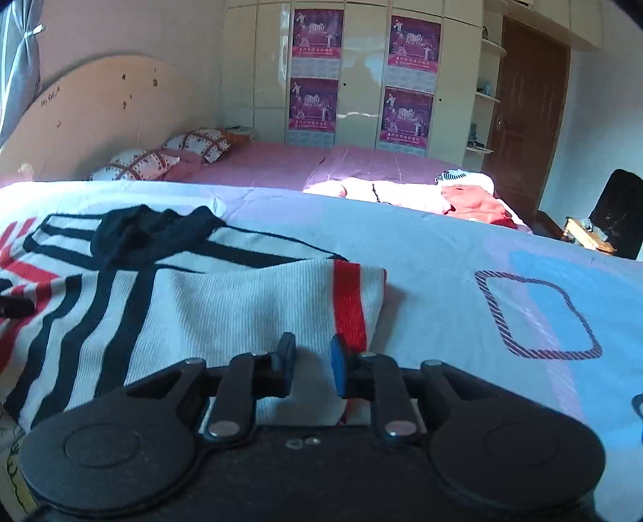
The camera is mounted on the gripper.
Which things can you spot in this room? Beds, pillows, a striped sweater, posters, cupboards, shelves, a door, a curtain and a black gripper.
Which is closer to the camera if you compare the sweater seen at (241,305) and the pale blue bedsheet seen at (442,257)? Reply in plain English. Of the two, the sweater seen at (241,305) and the pale blue bedsheet seen at (442,257), the one nearest the camera is the sweater.
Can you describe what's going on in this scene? A black two-fingered gripper is held over a bed with a pale blue sheet, where a striped knit garment lies partly folded. Behind it is another bed with pink bedding and patterned pillows. Glossy cream cupboards with purple posters and a brown door are at the back of the room.
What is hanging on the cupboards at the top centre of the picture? Those are purple posters that look like calendars.
